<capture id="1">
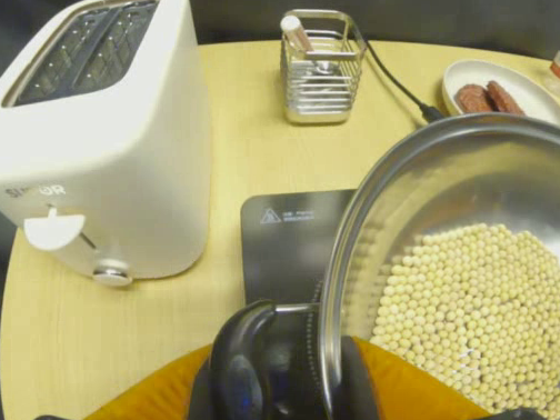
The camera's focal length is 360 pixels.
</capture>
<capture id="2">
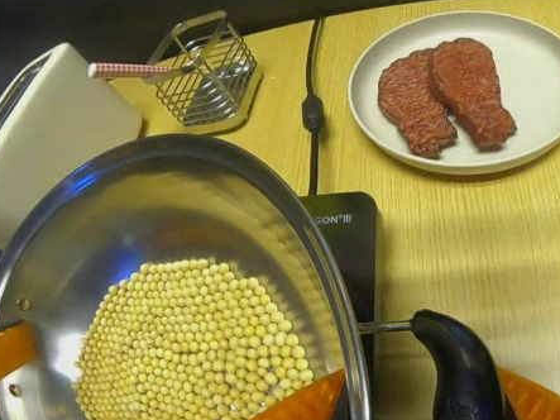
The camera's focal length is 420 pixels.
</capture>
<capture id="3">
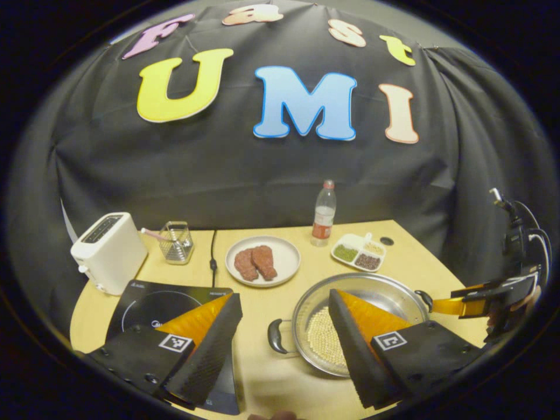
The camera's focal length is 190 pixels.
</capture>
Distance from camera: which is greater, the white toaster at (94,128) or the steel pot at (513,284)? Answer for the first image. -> Looks like the steel pot.
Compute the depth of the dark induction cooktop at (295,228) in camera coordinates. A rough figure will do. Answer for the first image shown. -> Depth: 10 in.
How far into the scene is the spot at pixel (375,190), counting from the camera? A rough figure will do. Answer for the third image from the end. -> The depth is 6 in.
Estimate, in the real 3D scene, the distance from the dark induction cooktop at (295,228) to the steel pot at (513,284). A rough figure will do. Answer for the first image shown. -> That's roughly 7 in.
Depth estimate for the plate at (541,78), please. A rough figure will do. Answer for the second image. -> Maybe 11 in.
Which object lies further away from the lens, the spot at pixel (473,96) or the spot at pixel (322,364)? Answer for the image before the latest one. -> The spot at pixel (473,96) is further.
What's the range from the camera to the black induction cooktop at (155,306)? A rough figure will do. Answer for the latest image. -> I'd say 11 in.
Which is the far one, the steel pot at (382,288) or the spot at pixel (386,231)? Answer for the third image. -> The spot at pixel (386,231) is farther.
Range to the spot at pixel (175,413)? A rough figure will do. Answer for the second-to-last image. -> Its depth is about 8 in.
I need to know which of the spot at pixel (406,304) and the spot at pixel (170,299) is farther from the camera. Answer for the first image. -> The spot at pixel (170,299) is the more distant one.
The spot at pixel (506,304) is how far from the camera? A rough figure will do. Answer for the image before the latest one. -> 9 in.
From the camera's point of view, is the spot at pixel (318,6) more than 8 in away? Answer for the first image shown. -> Yes
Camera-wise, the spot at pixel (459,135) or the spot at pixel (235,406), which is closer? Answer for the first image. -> It looks like the spot at pixel (235,406) is nearer.
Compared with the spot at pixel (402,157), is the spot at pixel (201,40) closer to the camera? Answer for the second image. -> No
